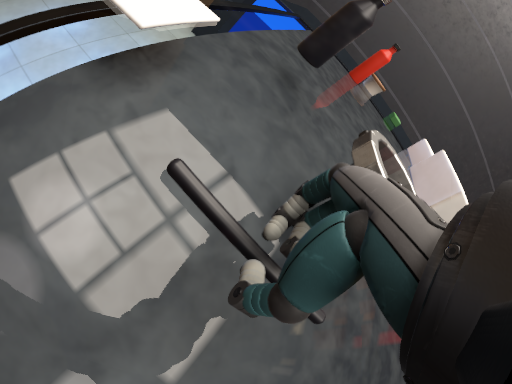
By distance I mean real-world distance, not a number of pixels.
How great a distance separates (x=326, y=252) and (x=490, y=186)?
248.2 cm

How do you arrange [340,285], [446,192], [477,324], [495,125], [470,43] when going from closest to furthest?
1. [477,324]
2. [340,285]
3. [446,192]
4. [470,43]
5. [495,125]

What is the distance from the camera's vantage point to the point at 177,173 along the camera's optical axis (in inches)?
4.88

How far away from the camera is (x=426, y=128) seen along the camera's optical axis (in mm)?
1547

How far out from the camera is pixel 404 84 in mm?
1447

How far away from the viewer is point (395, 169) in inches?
10.34

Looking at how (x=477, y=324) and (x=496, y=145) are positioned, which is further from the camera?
(x=496, y=145)

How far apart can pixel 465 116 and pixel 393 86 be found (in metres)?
0.632

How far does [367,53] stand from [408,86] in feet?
1.244

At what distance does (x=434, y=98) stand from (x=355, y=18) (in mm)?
1612

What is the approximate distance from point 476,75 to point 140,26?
6.726 feet

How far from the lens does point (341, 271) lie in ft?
0.237

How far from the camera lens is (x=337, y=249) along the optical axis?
73 millimetres

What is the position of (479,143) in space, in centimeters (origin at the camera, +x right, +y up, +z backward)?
(177.0, 38.4, -137.9)

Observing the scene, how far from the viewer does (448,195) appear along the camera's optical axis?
45.0cm

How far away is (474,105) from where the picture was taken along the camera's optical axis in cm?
125.6

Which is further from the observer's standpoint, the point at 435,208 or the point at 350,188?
the point at 435,208

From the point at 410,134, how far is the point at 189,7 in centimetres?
192.1

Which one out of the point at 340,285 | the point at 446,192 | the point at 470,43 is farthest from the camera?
the point at 470,43

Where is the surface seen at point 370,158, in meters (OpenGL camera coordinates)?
(0.094, 0.028, -0.189)

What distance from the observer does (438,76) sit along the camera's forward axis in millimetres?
1291

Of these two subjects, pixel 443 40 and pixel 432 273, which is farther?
pixel 443 40

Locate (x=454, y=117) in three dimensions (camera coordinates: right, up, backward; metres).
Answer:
(1.490, 0.559, -1.389)
